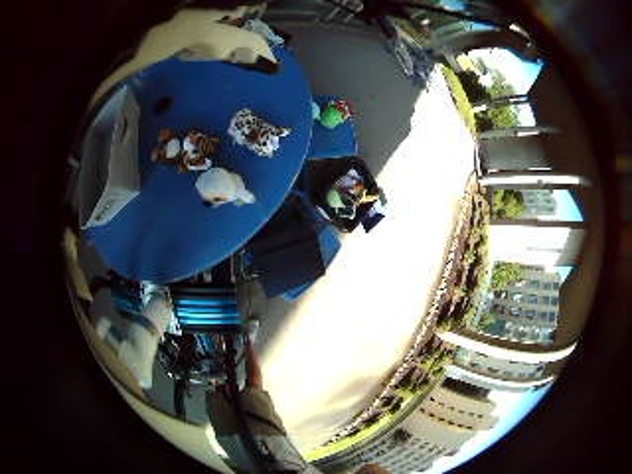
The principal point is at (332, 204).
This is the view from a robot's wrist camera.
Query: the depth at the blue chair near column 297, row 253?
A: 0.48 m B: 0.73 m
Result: B
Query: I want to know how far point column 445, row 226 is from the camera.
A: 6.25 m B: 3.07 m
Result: B
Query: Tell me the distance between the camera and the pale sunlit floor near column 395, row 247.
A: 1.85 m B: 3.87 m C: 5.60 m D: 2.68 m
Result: A
